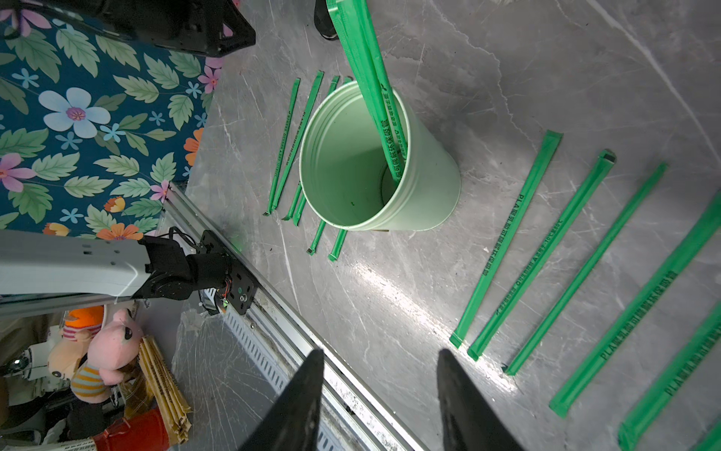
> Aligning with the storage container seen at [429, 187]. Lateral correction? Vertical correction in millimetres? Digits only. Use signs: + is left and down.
-46, -16
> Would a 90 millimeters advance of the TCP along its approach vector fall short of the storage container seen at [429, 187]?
Yes.
